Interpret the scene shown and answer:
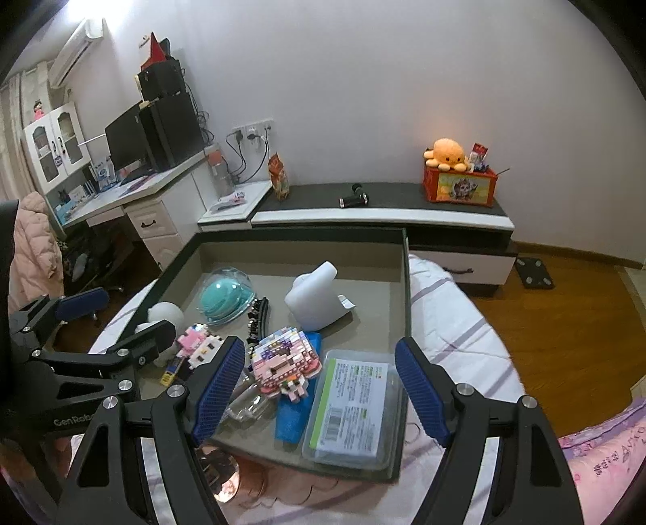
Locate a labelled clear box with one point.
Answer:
[351, 408]

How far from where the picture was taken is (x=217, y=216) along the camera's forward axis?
43.98 inches

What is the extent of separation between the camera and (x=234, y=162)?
4.124 feet

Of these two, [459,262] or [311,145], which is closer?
[459,262]

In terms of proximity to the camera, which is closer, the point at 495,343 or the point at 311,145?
the point at 495,343

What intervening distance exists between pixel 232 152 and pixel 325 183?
0.558 meters

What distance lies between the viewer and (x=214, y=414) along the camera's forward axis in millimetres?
77

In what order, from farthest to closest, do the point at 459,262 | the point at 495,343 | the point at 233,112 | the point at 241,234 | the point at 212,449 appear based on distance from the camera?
the point at 233,112 → the point at 459,262 → the point at 241,234 → the point at 495,343 → the point at 212,449

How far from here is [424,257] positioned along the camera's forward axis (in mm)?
993

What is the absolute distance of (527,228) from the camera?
112.7 centimetres

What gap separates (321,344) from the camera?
231mm

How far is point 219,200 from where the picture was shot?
4.070 feet

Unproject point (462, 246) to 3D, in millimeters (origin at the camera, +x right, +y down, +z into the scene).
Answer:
(610, -129, 926)

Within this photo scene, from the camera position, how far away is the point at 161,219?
94.8cm

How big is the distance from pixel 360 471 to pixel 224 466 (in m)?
0.089

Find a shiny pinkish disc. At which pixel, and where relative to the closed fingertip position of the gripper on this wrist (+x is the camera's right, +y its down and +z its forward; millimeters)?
(226, 481), offset (-60, 95, -17)

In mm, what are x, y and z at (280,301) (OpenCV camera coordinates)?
(-44, 27, 279)

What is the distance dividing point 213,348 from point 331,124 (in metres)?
1.171

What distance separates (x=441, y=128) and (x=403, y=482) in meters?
1.290
